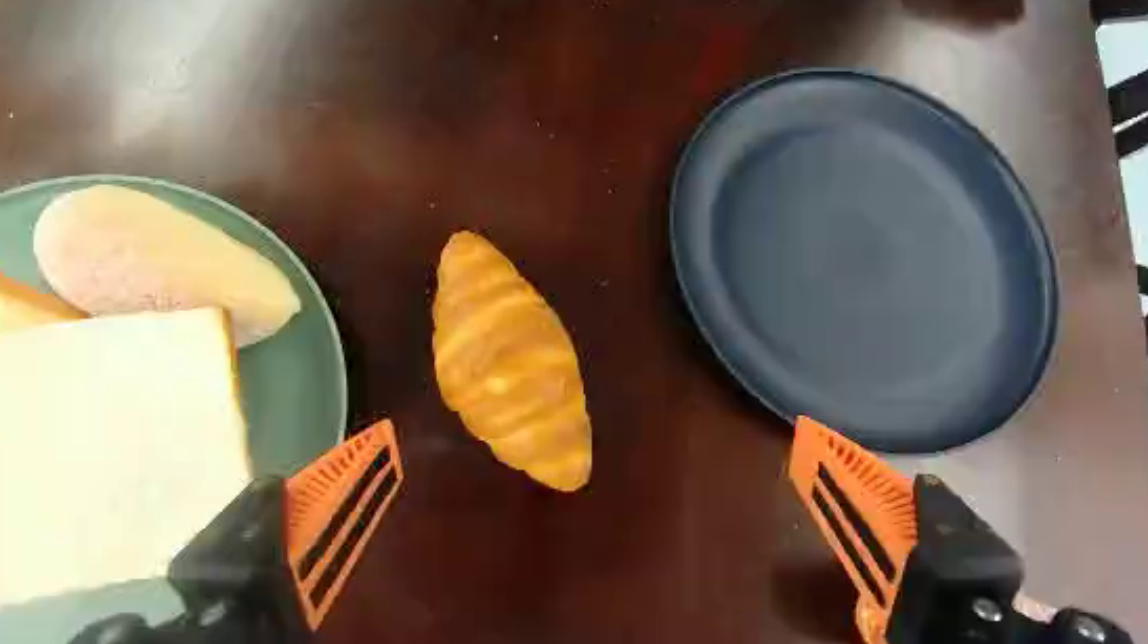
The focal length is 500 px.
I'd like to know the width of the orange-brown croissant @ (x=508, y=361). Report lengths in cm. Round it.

Approx. 7 centimetres.

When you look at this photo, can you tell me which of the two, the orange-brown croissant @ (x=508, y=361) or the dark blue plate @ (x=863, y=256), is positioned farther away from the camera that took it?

The dark blue plate.

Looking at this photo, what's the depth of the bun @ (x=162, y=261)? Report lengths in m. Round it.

Approx. 0.21 metres.

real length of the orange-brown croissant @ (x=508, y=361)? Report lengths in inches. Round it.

Approx. 5 inches.

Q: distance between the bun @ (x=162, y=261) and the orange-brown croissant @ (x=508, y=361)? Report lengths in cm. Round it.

Approx. 15 centimetres.

